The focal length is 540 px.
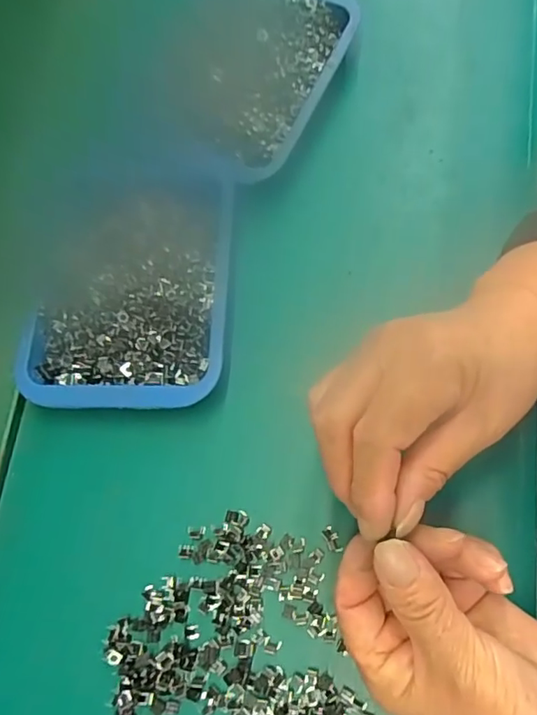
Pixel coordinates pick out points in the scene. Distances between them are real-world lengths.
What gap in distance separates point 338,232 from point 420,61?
14.5cm

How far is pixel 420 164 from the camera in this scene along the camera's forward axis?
1.197 feet

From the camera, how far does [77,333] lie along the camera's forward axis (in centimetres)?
33.7

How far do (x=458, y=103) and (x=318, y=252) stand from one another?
0.148m

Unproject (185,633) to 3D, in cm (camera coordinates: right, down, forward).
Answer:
(-4.0, 14.9, 28.1)

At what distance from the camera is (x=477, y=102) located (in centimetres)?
37.3

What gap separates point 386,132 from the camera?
1.225ft

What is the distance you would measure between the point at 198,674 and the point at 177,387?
152mm

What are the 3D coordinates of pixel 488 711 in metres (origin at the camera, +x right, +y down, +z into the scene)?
(0.083, 0.133, 0.176)

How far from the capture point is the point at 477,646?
0.183 m

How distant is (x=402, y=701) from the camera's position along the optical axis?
195 mm

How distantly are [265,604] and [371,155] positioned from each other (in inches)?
11.25

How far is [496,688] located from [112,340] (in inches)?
10.19

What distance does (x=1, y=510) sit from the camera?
32.8cm

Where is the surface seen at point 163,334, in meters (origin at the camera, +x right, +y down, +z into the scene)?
(-0.053, -0.008, 0.326)

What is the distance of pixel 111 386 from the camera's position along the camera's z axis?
32.3 centimetres

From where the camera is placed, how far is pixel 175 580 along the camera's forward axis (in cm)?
29.3
